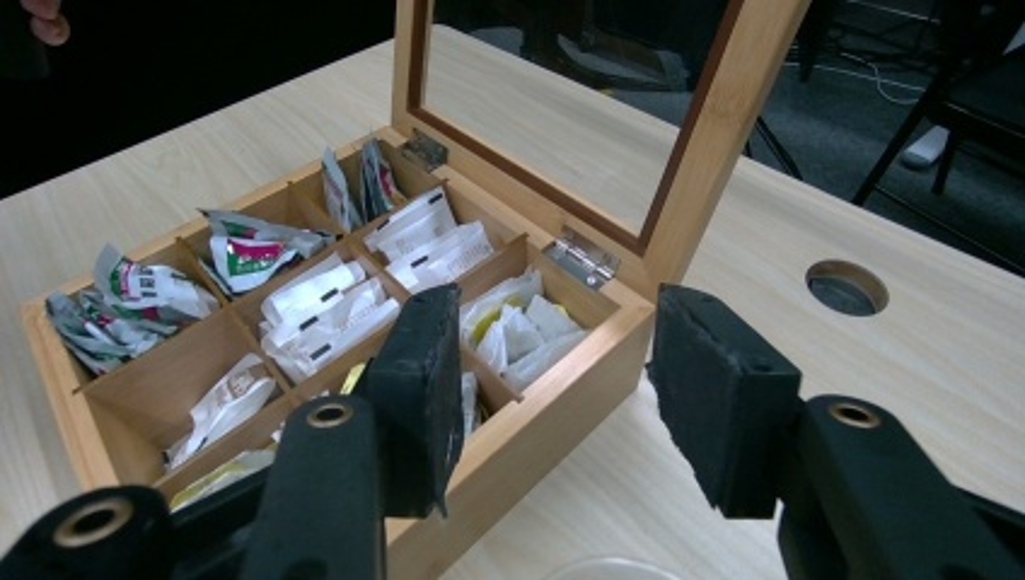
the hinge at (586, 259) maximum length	3.7 centimeters.
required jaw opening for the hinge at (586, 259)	2.0 centimeters.
